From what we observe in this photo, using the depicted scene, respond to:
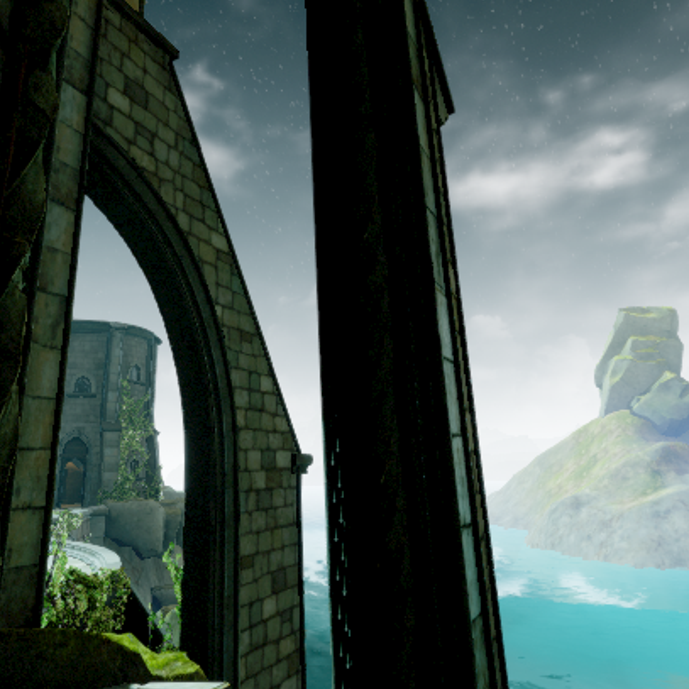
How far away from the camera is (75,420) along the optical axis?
28.0 m

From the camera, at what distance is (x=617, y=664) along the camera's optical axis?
32.6 metres

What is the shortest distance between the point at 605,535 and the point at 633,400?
101 ft

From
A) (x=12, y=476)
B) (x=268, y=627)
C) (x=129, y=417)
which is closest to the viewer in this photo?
(x=12, y=476)

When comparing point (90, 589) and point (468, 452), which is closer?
point (468, 452)

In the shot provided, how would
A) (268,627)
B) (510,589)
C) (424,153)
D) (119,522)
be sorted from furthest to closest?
(510,589) > (119,522) > (268,627) > (424,153)

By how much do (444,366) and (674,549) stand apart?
142ft

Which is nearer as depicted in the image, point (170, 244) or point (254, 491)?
point (170, 244)

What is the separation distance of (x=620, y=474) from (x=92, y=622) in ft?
168

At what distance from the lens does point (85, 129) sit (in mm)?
5904

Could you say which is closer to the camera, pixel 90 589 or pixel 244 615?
pixel 90 589

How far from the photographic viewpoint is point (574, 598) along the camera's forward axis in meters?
38.2

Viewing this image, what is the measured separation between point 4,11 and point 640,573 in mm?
44809

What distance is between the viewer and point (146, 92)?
706 cm

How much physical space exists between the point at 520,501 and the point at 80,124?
233 feet

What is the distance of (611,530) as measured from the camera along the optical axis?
42902 mm

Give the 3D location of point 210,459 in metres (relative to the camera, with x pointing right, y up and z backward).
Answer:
(-1.94, -1.61, -7.68)

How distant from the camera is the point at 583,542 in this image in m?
43.8

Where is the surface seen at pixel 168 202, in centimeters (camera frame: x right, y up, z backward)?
(-248, 200, -721)

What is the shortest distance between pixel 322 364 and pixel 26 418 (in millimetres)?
3227

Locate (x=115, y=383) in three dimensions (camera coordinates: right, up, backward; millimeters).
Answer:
(-12707, -2077, -28956)

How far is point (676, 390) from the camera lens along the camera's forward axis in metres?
65.8

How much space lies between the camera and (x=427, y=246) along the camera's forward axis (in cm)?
340
